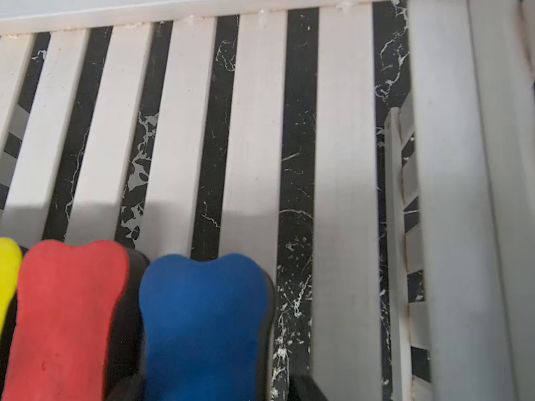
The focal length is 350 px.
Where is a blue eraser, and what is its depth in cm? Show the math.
Pixel: (203, 326)
Edges: (144, 378), (270, 378)
Apparent span = 270 - 144 = 126 px
True span ≈ 3.2 cm
Depth = focal length * true span / apparent span = 350 * 3.2 / 126 = 8.9 cm
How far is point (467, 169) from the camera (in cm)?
11.2
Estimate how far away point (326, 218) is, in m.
0.117
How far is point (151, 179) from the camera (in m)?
0.136
